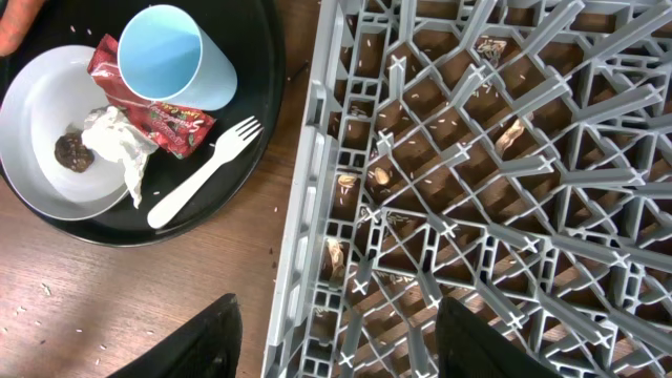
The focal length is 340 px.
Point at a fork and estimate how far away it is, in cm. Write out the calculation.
Position in the image: (242, 134)
Edges: (148, 223), (256, 119)
Span in pixels = √((256 - 148)² + (223 - 119)²) = 150 px
Real span ≈ 16.0 cm
Depth = focal length · real span / span in pixels = 340 · 16.0 / 150 = 36.3 cm
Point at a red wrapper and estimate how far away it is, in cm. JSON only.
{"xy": [175, 126], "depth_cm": 34.6}
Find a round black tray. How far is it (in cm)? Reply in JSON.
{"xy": [238, 22], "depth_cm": 35.2}
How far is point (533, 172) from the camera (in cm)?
24.2
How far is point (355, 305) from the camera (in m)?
0.324
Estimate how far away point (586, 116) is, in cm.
27.8
